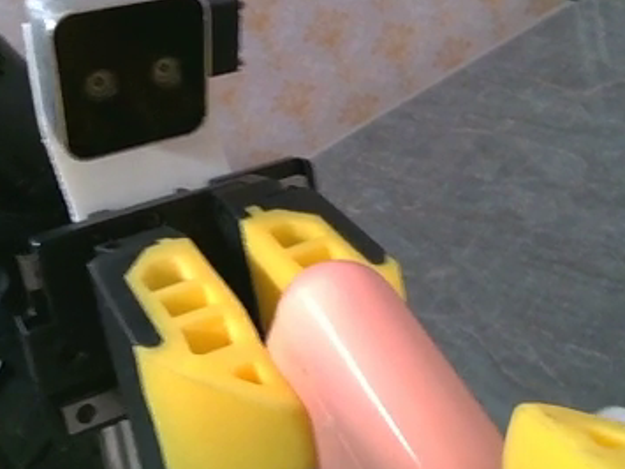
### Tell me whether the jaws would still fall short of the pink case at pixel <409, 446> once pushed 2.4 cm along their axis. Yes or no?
No.

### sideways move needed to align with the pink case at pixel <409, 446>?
Right 1.1 in.

